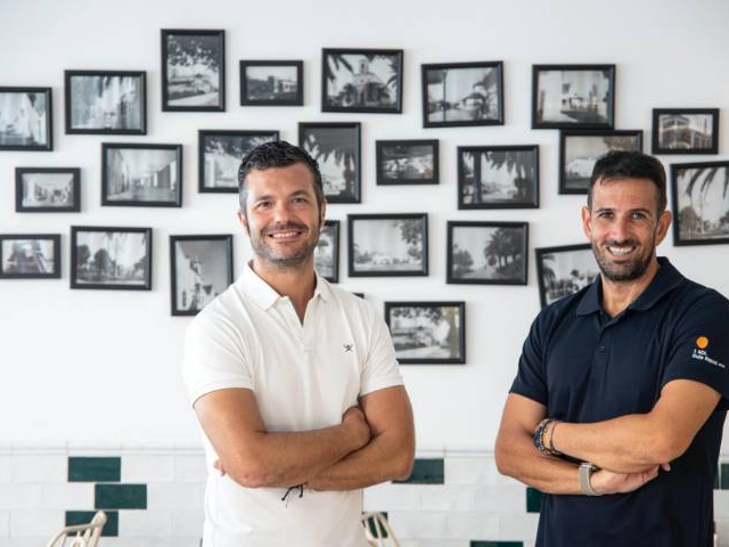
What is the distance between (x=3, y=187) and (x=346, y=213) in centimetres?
128

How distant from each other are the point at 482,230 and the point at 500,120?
408 millimetres

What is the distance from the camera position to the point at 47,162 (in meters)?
3.12

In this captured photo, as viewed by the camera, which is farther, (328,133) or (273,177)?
(328,133)

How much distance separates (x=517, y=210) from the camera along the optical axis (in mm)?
3068

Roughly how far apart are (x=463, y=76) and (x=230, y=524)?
1.92m

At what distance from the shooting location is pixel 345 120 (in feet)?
10.1

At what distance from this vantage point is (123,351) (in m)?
3.12

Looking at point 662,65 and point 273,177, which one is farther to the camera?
point 662,65

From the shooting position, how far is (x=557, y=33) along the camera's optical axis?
3.06m

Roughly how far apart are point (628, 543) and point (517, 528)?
4.04 feet

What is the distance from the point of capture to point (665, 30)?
9.98 feet

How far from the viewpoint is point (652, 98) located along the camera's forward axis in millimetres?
3047

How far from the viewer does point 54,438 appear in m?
3.12

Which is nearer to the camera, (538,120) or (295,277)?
(295,277)

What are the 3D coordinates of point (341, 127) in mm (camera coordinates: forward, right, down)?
(3068, -85, -535)

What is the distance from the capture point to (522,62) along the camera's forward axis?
10.1ft

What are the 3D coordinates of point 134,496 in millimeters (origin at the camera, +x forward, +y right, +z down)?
(3089, -842, 817)

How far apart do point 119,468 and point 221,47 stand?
159cm

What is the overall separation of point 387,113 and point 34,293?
147cm

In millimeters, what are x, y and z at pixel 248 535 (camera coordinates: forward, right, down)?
(1709, -235, 532)
